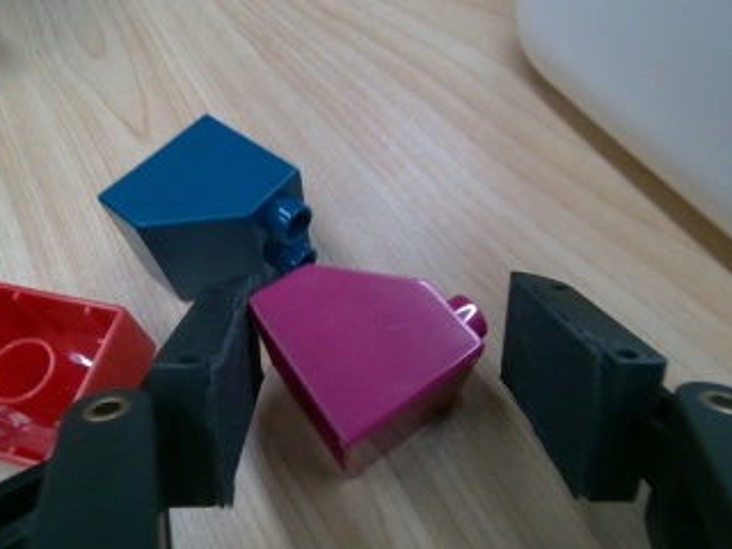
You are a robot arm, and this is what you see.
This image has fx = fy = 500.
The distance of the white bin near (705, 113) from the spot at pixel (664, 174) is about 2.0 cm.
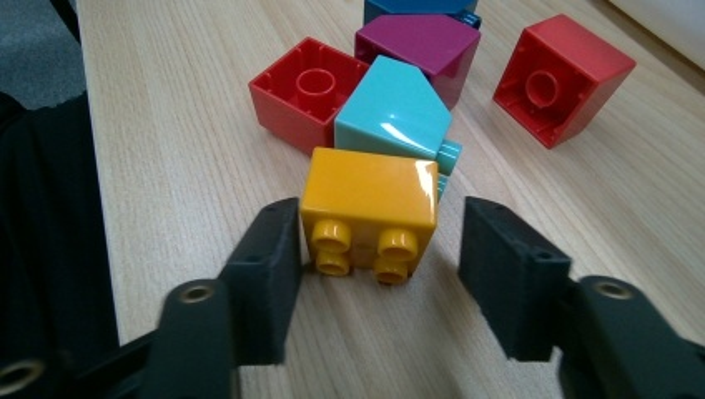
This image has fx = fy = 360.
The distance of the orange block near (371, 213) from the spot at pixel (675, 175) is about 12.2 cm.
